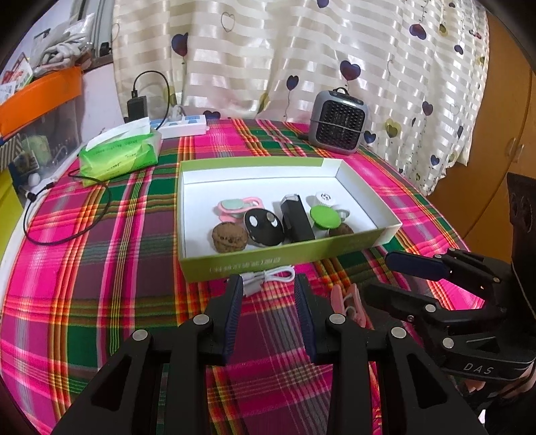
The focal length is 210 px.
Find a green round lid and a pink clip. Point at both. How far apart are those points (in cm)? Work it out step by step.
Green round lid: pixel (324, 216), depth ≈ 20.2 cm
Pink clip: pixel (227, 215), depth ≈ 20.9 cm
Gap across the image ≈ 9.8 cm
Depth gap = 20.9 - 20.2 = 0.7 cm
Straight-line distance = sqrt(gap across the image^2 + depth gap^2) = sqrt(9.8^2 + 0.7^2) = 9.8 cm
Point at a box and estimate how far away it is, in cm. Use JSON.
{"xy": [207, 181], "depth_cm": 25.9}
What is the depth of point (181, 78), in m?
0.361
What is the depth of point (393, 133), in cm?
60.5
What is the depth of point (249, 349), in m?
0.132
